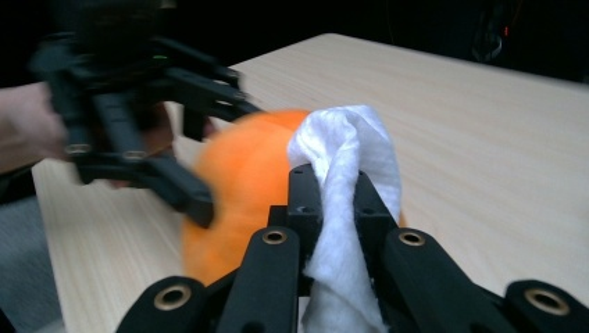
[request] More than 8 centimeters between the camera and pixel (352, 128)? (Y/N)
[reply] Y.
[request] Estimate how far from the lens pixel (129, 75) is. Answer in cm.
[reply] Estimated at 16.9 centimeters.
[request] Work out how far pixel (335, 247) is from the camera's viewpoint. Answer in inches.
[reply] 2.9 inches from the camera.
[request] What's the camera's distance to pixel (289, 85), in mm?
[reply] The camera is 485 millimeters from pixel (289, 85).
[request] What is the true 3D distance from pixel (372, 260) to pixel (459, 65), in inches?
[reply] roughly 20.5 inches
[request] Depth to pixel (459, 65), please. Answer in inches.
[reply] The camera is 19.3 inches from pixel (459, 65).
